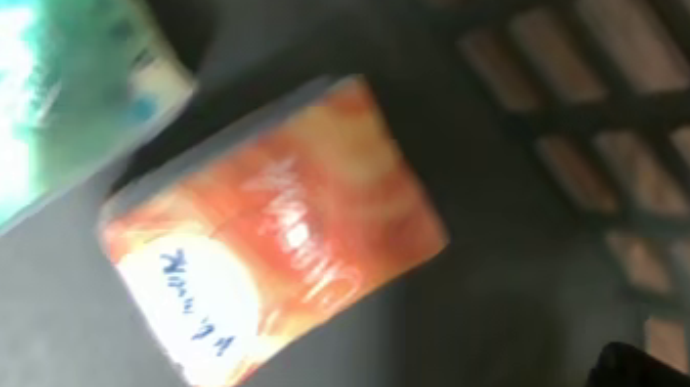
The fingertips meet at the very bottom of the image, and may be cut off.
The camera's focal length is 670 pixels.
how much further forward from fingertips to the orange foil packet
(in millimetres) No need to be exact.

64

Where does the orange foil packet sit laterally compared with the fingertips? (in millimetres) No need to be exact. Use signs: + is left.

-6

